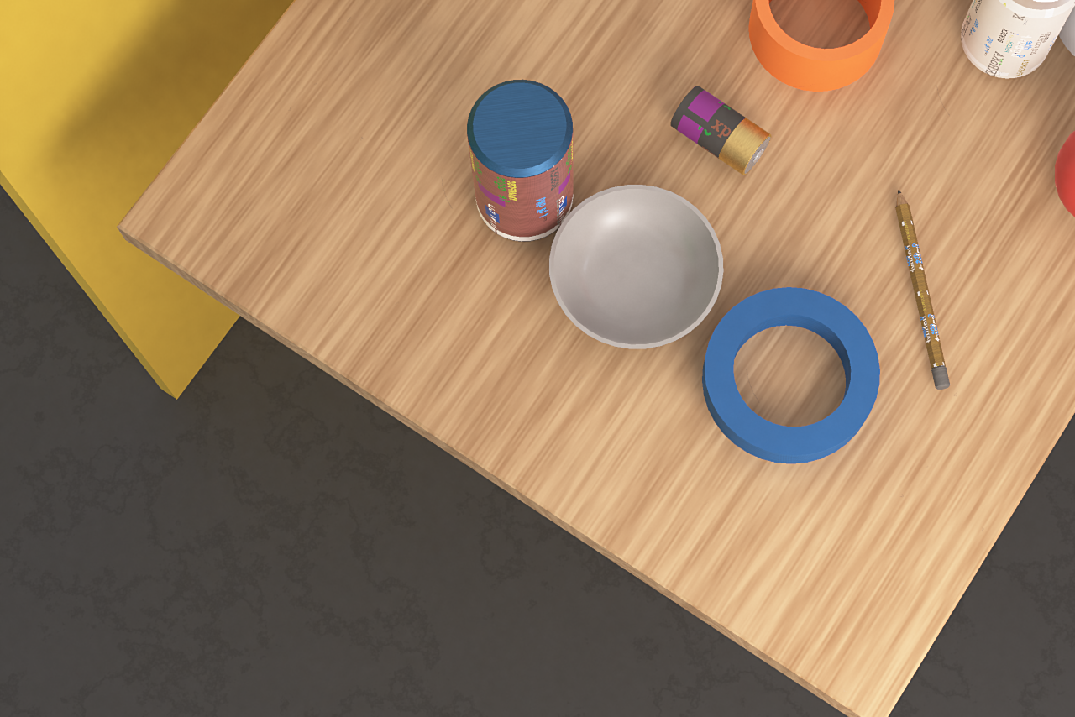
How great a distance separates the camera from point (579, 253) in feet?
4.074

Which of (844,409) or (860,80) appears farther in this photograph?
(860,80)

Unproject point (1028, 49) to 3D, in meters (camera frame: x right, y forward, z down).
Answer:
(0.327, 1.234, -0.206)

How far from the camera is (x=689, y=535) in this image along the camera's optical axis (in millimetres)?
1195

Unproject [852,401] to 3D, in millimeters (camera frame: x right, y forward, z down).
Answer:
(203, 1194, 28)

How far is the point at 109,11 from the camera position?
51.22 inches

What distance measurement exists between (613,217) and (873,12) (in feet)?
0.766

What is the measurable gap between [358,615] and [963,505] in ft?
2.525

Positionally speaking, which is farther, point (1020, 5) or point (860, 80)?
point (860, 80)

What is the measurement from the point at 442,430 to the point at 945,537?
33.3 cm

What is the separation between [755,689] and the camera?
1.775m

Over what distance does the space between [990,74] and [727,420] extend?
1.029ft

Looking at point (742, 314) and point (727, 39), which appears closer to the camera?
point (742, 314)

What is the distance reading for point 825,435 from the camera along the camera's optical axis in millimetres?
1188

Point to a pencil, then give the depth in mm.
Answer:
[921,294], 1230 mm

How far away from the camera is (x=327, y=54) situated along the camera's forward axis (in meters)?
1.298

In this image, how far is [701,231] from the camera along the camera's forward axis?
1.230 m

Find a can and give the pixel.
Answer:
(521, 159)

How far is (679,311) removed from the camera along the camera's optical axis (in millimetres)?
1230
